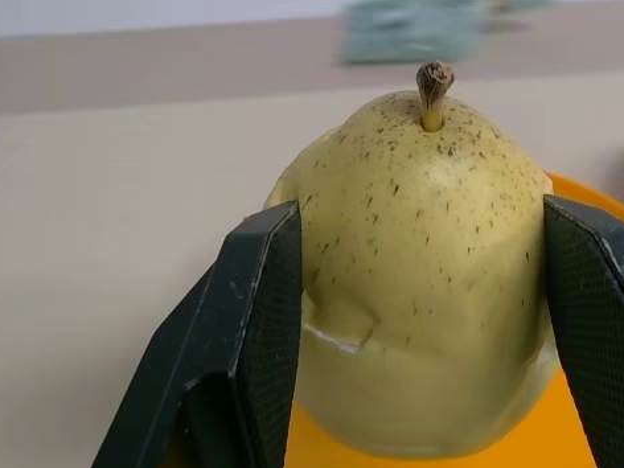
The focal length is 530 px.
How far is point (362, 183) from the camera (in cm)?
9.3
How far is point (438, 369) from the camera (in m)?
0.09
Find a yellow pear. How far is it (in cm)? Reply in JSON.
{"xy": [413, 274], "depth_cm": 8.6}
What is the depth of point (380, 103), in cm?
10.6
